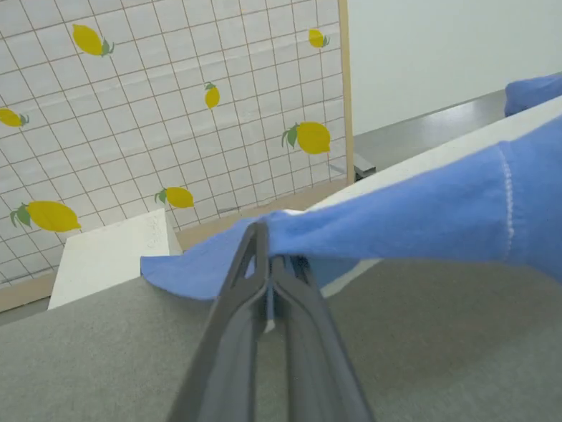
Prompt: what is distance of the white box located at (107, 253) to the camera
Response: The depth is 26 inches.

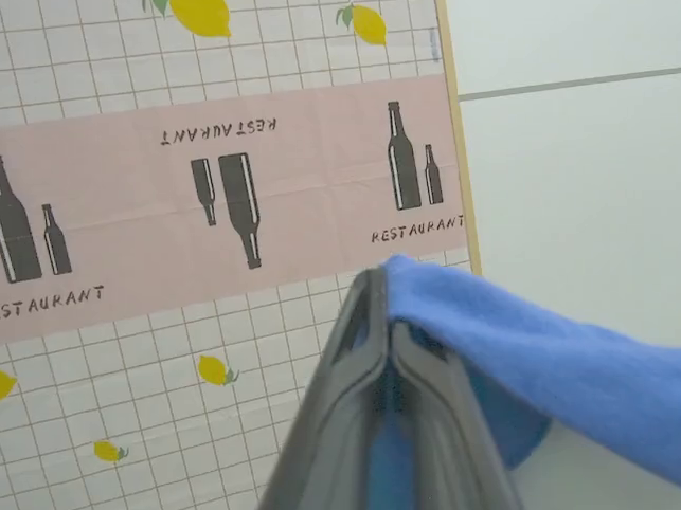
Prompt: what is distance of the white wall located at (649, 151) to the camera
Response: The depth is 46 inches.

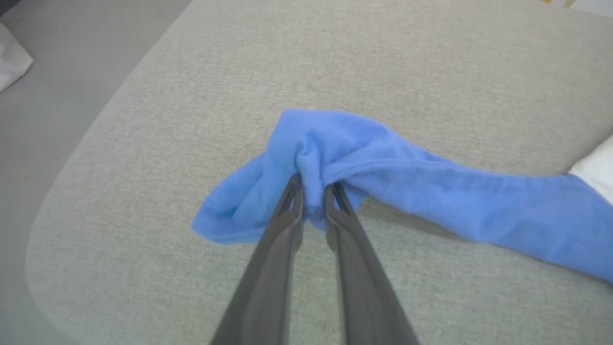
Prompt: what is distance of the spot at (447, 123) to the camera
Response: The depth is 8 inches.

